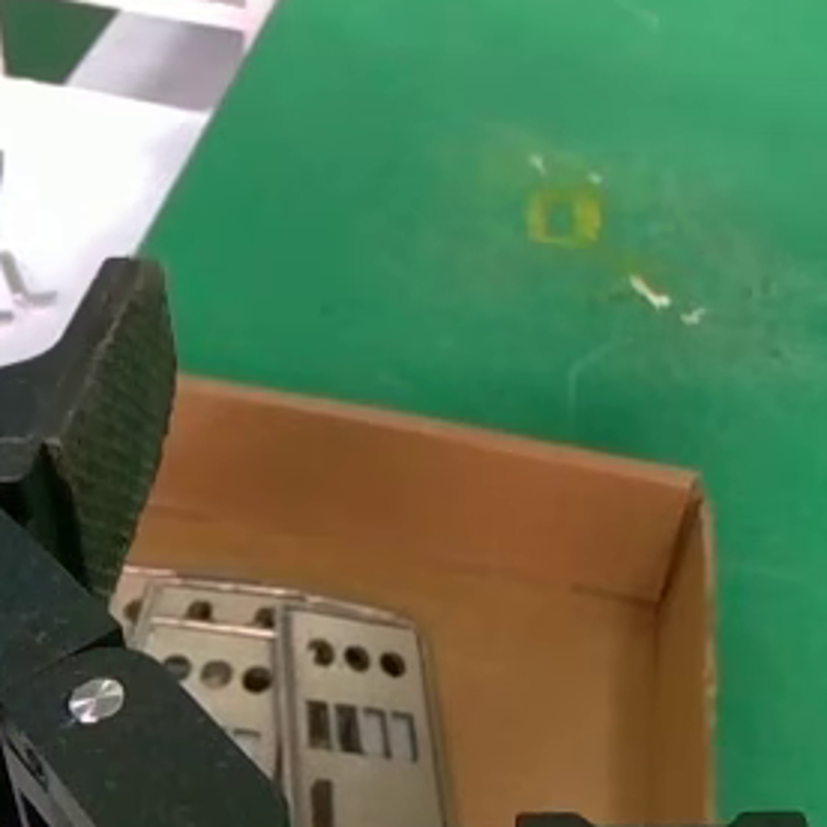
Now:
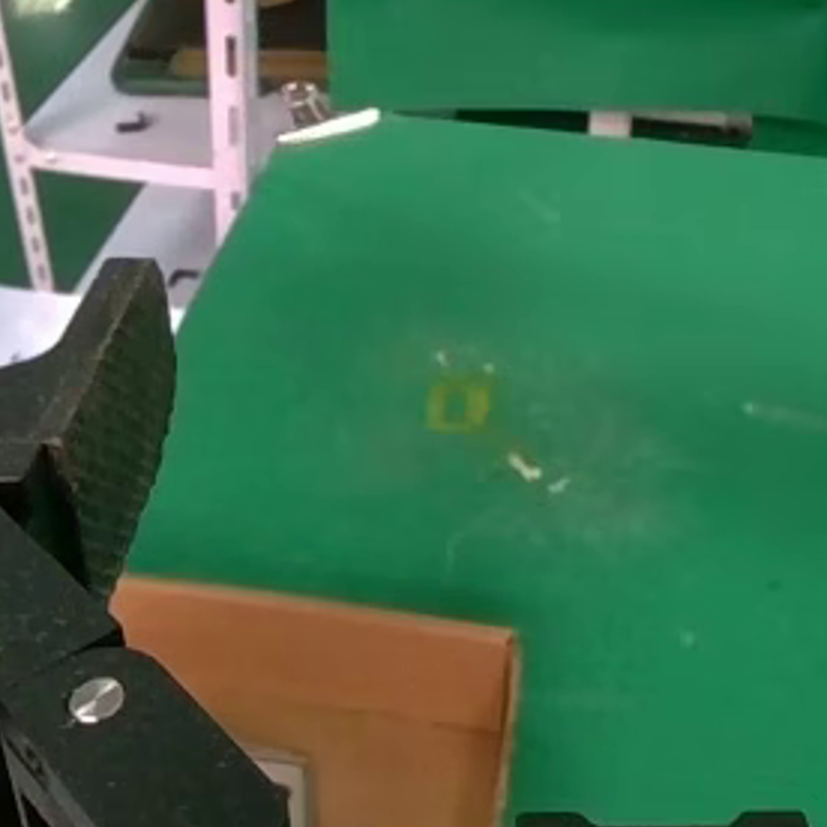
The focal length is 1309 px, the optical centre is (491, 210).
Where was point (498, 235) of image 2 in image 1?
[592, 36]
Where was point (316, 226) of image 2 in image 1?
[376, 11]
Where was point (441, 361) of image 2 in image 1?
[539, 167]
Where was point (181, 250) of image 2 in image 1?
[150, 92]
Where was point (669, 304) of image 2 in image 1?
[798, 124]
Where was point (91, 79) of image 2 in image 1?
out of view
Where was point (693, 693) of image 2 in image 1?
out of view
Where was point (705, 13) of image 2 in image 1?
out of view
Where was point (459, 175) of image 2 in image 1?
out of view
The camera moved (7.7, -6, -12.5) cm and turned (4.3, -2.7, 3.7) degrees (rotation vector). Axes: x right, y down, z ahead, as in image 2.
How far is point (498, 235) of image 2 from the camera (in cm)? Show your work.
Same point in image 1: (592, 36)
Lens distortion: small
Without the rotation = (592, 36) rotated by (-4.3, 2.7, -3.7) degrees = (645, 126)
Disparity in x = 645 - 498 = 147 px
Pixels from centre = 645 - 491 = 154 px
Depth = (focal length * move right - pixels from centre * move ahead) / disparity = (1309 * 7.7 - 154 * (-12.5)) / 147 = (10079.3 - (-1925)) / 147 = 12004.3 / 147 = 81.7 cm
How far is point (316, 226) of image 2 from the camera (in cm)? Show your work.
Same point in image 1: (376, 11)
Lens distortion: small
Without the rotation = (376, 11) rotated by (-4.3, 2.7, -3.7) degrees = (429, 117)
Disparity in x = 429 - 316 = 113 px
Pixels from centre = 429 - 491 = -62 px
Depth = (focal length * move right - pixels from centre * move ahead) / disparity = (1309 * 7.7 - (-62) * (-12.5)) / 113 = (10079.3 - 775) / 113 = 9304.3 / 113 = 82.3 cm
